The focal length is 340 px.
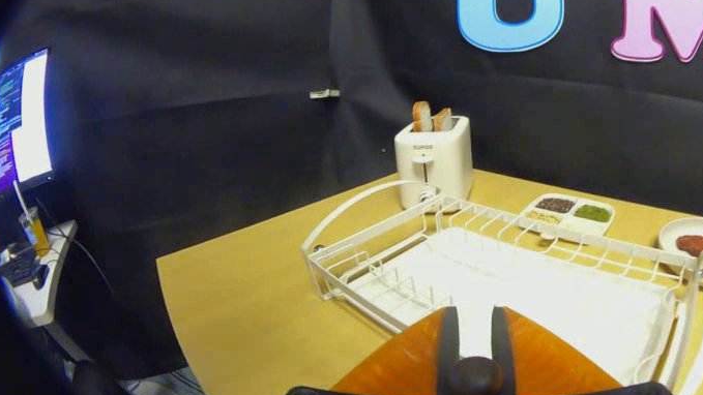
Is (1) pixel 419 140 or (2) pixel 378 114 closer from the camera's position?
(1) pixel 419 140

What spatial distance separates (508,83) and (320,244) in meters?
0.587

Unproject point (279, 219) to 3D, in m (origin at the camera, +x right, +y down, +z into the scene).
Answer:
(-0.170, 0.058, 0.769)

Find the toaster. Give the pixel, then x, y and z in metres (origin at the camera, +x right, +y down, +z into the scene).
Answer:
(433,158), at (0.137, -0.075, 0.556)

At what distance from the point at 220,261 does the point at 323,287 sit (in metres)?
0.265

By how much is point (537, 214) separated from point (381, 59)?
2.364 feet

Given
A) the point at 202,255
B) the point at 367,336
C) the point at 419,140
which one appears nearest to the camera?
the point at 367,336

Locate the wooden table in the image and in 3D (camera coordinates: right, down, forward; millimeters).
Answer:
(242, 304), at (-172, 174, 460)

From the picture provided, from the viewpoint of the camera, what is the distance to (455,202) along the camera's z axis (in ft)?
1.624

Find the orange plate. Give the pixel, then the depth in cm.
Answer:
(554, 361), 8.4 cm

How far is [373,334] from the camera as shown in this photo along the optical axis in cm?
35.9

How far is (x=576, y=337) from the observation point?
10.58 inches

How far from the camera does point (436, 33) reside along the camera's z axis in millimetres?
785

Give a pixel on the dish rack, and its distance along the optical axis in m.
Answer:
(387, 244), 0.543 m

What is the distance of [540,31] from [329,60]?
0.665 meters

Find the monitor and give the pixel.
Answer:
[20, 121]

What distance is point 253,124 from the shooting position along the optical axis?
972 mm

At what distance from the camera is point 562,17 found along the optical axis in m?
0.525

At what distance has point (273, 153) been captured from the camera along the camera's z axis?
3.372ft

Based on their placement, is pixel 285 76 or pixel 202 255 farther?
pixel 285 76

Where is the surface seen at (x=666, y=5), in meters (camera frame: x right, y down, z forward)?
(0.569, -0.448, 0.337)

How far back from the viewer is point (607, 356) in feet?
0.749
